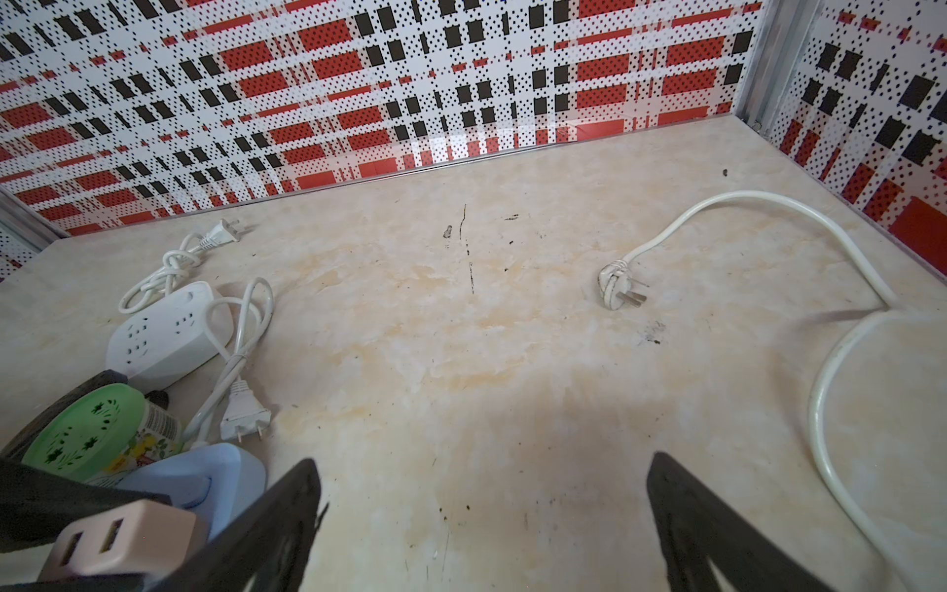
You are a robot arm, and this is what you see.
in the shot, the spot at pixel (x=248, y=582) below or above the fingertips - Below.
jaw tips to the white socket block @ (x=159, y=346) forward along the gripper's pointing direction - 18.9cm.
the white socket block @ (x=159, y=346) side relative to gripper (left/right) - Left.
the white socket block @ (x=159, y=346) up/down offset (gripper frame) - 9.3cm down.
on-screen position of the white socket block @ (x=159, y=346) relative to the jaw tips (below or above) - Above.
